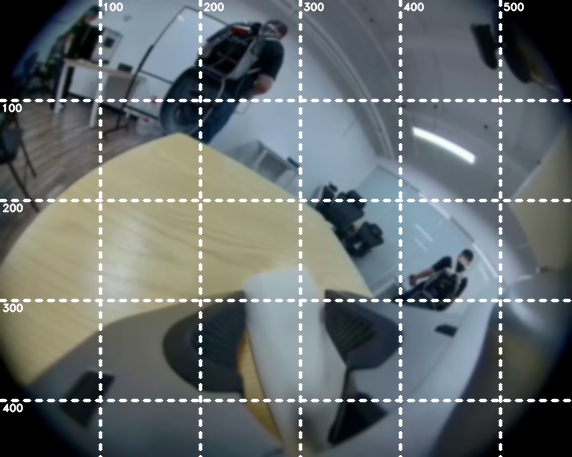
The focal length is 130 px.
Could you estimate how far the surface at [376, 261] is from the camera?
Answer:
2.78 m
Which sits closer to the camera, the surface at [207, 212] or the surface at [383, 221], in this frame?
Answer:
the surface at [207, 212]
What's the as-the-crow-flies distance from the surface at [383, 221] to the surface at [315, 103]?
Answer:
3.10 m
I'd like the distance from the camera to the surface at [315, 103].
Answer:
2.18 m
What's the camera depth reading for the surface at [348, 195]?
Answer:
2.18 m
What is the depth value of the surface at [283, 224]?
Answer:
0.29 m
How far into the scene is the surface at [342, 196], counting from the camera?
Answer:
2.20 m
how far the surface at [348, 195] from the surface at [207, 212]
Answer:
2.39 m
